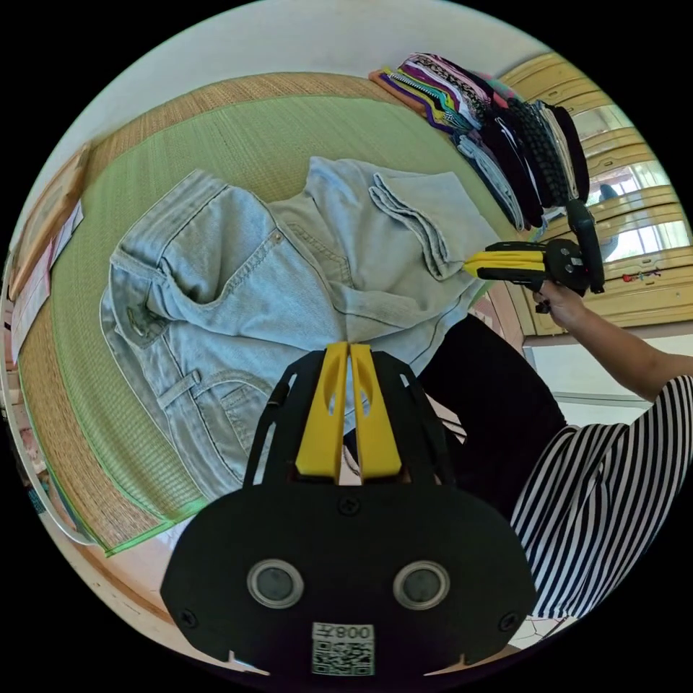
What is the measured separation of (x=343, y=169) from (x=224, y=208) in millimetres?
199

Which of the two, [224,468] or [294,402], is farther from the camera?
[224,468]

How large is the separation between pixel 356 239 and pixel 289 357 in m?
0.175

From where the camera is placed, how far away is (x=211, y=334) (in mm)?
191

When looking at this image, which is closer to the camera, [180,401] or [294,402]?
[294,402]

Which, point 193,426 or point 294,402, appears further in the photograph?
point 193,426

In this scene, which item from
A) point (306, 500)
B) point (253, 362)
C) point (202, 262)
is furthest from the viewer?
point (253, 362)

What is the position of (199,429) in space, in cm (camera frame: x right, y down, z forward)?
(-17.0, 8.6, 18.2)

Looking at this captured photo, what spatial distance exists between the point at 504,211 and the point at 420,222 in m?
0.565

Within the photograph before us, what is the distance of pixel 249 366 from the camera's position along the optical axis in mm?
206

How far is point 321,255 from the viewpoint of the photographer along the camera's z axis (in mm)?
231

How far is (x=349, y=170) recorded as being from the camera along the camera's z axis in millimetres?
244

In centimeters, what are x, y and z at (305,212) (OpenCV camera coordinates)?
(-5.9, -18.0, 22.4)

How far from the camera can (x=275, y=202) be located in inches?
8.32

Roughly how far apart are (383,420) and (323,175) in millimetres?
326

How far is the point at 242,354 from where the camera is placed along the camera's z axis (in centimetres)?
20.2

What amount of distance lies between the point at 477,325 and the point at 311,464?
1.252 feet

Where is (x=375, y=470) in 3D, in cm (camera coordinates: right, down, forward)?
(0.8, 3.9, 6.2)

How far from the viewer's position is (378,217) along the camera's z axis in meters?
0.268

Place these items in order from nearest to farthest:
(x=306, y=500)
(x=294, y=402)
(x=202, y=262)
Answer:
(x=306, y=500), (x=294, y=402), (x=202, y=262)

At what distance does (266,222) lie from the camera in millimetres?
176

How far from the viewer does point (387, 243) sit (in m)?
0.263

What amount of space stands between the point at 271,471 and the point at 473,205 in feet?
2.027
